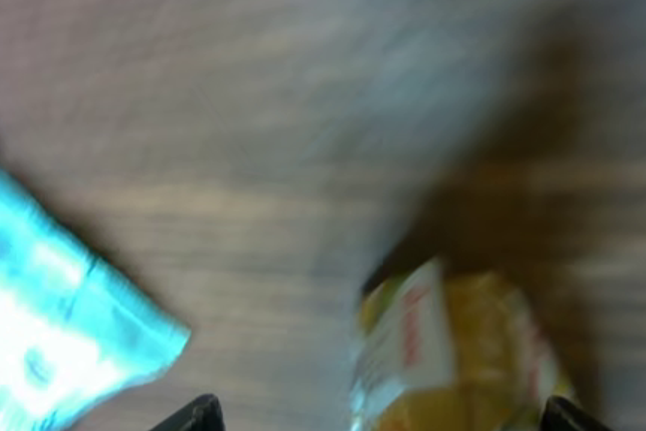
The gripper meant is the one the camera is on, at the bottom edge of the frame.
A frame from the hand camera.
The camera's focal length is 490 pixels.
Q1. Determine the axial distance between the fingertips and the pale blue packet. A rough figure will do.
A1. 4 cm

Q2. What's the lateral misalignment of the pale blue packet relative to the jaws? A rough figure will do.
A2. left 10 cm

